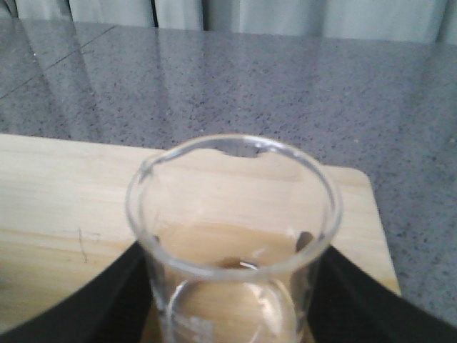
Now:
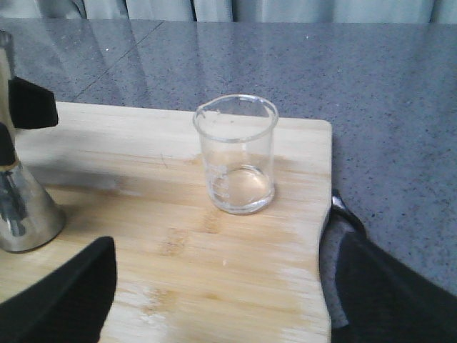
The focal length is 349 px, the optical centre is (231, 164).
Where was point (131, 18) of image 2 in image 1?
[75, 19]
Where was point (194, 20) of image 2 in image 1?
[155, 26]
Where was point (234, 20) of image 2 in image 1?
[205, 28]
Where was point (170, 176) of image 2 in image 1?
hidden
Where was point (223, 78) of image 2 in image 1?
[192, 98]
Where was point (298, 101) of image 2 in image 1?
[300, 133]
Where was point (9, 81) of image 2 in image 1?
moved
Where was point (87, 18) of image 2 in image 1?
[18, 17]
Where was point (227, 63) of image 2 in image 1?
[197, 79]
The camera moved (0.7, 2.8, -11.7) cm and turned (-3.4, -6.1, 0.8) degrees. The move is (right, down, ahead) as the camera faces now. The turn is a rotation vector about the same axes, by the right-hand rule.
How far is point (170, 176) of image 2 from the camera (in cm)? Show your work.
Same point in image 1: hidden, so can't triangulate
Estimated depth ≈ 25.3 cm
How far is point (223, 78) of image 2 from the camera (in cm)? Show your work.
Same point in image 1: (192, 98)
Lens distortion: small
Corrected for the turn = (192, 98) rotated by (3.4, 6.1, -0.8) degrees = (228, 77)
Shift in x = 228 - 223 = 5 px, too small to triangulate
Estimated depth ≈ 41.7 cm
